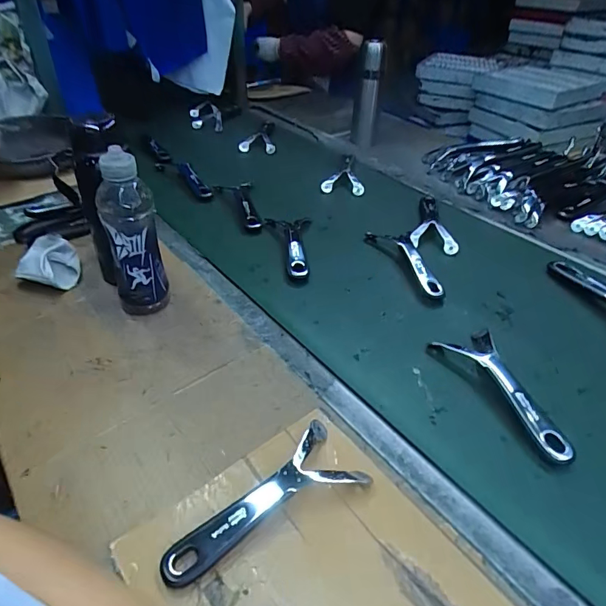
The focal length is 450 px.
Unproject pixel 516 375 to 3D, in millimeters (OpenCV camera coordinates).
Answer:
(263, 89, 560)

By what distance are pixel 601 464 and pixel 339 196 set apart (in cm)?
68.4

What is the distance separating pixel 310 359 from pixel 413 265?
253mm

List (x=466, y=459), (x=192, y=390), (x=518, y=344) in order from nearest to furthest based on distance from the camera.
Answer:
(x=466, y=459), (x=192, y=390), (x=518, y=344)

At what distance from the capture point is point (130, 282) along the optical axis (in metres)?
0.611

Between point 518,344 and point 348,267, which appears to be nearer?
point 518,344

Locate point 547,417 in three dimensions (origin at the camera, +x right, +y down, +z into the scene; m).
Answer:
(0.275, 0.129, 0.510)

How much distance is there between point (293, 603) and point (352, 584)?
0.052m

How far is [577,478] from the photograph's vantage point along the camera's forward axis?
45.2 cm

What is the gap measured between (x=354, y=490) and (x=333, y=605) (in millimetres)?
99

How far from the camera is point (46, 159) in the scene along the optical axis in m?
0.951

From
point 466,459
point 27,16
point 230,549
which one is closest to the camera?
point 230,549

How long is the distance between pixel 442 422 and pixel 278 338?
0.764 ft

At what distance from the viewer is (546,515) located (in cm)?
42.9

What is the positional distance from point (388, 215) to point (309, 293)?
426 millimetres

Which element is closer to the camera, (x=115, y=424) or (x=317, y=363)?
(x=115, y=424)

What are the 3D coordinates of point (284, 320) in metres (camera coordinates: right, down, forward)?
(-0.026, 0.024, 0.641)

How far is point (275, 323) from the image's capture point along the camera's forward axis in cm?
63.5

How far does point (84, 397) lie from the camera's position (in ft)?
1.774

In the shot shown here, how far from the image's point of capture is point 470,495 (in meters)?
0.447

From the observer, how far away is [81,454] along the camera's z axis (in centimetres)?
48.0

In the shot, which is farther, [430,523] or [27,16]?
[27,16]

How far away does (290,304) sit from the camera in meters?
0.666
